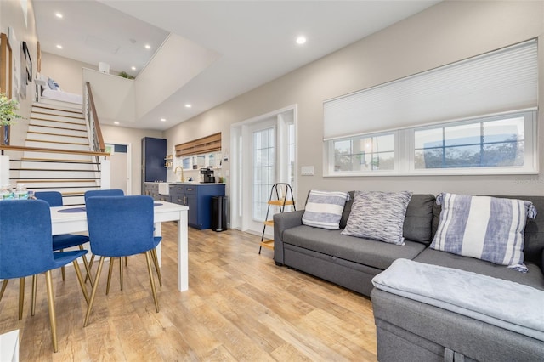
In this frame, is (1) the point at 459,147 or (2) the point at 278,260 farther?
(2) the point at 278,260

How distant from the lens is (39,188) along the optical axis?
12.0 ft

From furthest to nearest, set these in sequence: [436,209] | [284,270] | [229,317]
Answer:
[284,270], [436,209], [229,317]

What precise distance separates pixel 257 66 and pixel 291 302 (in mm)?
3125

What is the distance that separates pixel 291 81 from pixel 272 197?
1.93 m

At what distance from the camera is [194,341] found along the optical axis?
5.00 feet

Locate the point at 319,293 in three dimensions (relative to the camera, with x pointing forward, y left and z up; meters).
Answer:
(2.15, -0.43, -1.03)

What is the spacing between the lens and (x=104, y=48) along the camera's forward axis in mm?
6230

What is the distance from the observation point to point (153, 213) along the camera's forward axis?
1.90m

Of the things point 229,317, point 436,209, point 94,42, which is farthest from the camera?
point 94,42

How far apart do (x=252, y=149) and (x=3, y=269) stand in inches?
143

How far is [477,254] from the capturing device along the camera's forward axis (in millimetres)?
1707

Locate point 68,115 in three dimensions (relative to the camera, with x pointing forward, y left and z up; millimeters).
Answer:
(5695, 4929, 1595)

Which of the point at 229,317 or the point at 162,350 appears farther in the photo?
the point at 229,317

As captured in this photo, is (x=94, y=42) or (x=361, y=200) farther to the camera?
(x=94, y=42)

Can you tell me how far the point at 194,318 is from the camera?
1778mm

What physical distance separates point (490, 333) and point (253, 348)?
119 cm

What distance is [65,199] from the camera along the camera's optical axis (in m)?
3.75

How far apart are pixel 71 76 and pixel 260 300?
851 cm

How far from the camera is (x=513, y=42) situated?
1876 mm

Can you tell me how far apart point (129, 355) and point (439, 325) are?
1672 millimetres

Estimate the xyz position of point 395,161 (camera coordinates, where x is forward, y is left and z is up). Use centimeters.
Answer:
(263, -139, 21)

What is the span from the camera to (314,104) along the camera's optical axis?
3307 millimetres
